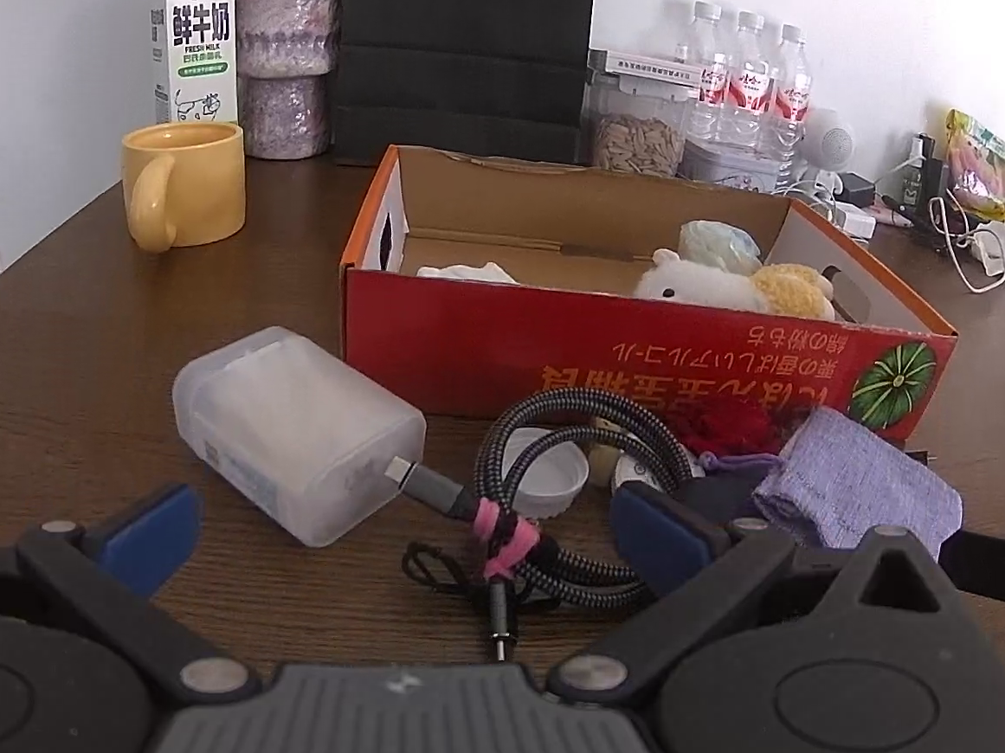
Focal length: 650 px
Question: By the rule that equal-sized things look smaller with distance, which of two equal-sized objects at these positions would seem largest, the yellow mug or the purple fabric pouch?
Answer: The purple fabric pouch.

Question: Sorting detections by x descending, would the plush sheep come after or before an object sitting exactly at the image centre?
Answer: Before.

Question: If you cut the photo in half but wanted to keep the plush sheep, which half would you throw away, left or right?
Answer: Left.

Question: If only the left half of the picture were kept, would the purple fabric pouch be cropped out?
Answer: Yes.

